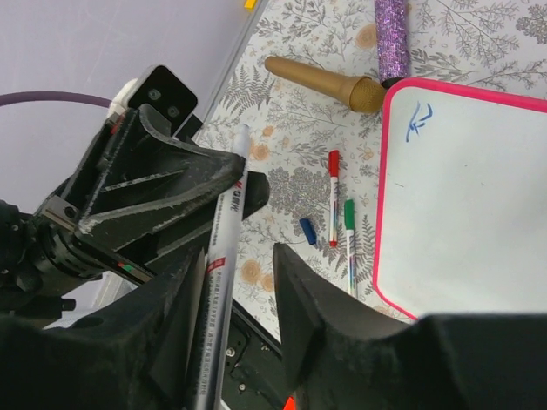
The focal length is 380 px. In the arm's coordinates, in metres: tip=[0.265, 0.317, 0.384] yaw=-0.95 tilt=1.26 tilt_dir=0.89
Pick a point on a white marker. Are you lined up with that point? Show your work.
White marker: at (230, 204)
Going straight down, the gripper lands at: (435, 290)
Offset right in the picture ≈ 0.007 m, ignoring height (the point only appears left of the landing spot because of the viewpoint)
Offset up in the picture ≈ 0.016 m
Picture right, in the arm's axes = (cos(yaw), sin(yaw)) = (cos(-0.95), sin(-0.95)) = (0.582, -0.813)
Picture up, in the arm's axes = (-sin(yaw), cos(yaw)) = (0.813, 0.582)
Move = offset right × picture right + offset up × picture up = 0.007 × (0.582, -0.813) + 0.016 × (0.813, 0.582) = (0.017, 0.004) m
Goal = tip + move = (0.265, 0.317) + (0.017, 0.004) = (0.282, 0.321) m
Length of the move = √(0.017² + 0.004²) = 0.017 m
Lined up (within 0.02 m)? 0.017 < 0.02, so yes
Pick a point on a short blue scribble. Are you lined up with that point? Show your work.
Short blue scribble: at (415, 124)
Going straight down, the gripper lands at: (435, 290)
Offset right in the picture ≈ 0.031 m, ignoring height (the point only appears left of the landing spot because of the viewpoint)
Offset up in the picture ≈ 0.123 m
Picture right, in the arm's axes = (cos(yaw), sin(yaw)) = (cos(-0.95), sin(-0.95)) = (0.582, -0.813)
Picture up, in the arm's axes = (-sin(yaw), cos(yaw)) = (0.813, 0.582)
Move = offset right × picture right + offset up × picture up = 0.031 × (0.582, -0.813) + 0.123 × (0.813, 0.582) = (0.118, 0.046) m
Goal = tip + move = (0.265, 0.317) + (0.118, 0.046) = (0.383, 0.363) m
Length of the move = √(0.118² + 0.046²) = 0.127 m
Lined up (within 0.02 m)? 0.127 ≥ 0.02, so no
